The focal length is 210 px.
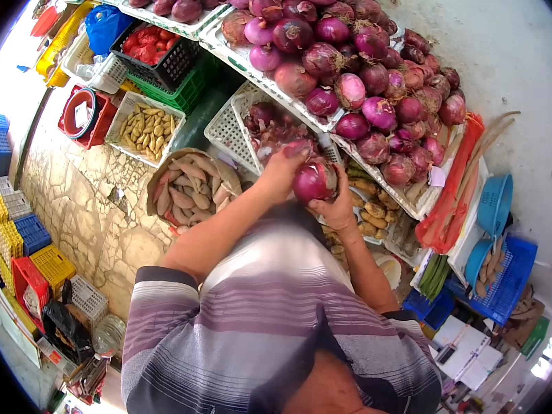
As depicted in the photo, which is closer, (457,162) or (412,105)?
(412,105)

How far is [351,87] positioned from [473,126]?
0.697 meters

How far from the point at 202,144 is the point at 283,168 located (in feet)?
2.968

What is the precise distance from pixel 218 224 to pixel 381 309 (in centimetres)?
38.5

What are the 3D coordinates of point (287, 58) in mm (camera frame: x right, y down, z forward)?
(24, -363, 425)

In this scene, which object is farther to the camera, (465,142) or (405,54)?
(465,142)

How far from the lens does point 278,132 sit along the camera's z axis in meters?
0.844

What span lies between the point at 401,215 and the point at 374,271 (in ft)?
3.201

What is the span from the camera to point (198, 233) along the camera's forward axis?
36.0cm

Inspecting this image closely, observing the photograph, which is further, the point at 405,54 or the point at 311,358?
the point at 405,54

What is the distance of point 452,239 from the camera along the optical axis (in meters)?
0.700

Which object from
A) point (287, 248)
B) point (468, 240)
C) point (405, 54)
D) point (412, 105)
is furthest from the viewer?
point (468, 240)

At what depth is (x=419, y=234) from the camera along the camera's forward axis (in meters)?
0.732

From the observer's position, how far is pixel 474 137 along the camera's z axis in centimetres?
57.8

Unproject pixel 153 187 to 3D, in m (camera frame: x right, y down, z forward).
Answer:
(-0.591, -0.087, 0.895)

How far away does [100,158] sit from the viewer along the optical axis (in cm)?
108.3

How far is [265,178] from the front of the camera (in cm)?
40.5

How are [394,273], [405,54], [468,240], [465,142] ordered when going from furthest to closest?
[394,273] → [468,240] → [465,142] → [405,54]

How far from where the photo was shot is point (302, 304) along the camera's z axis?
0.227m

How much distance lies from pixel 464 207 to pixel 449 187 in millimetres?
174

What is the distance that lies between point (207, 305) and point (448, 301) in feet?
7.982

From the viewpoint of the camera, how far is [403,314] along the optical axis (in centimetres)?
32.4

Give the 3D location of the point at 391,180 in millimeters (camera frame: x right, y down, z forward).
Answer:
(328, -74, 535)
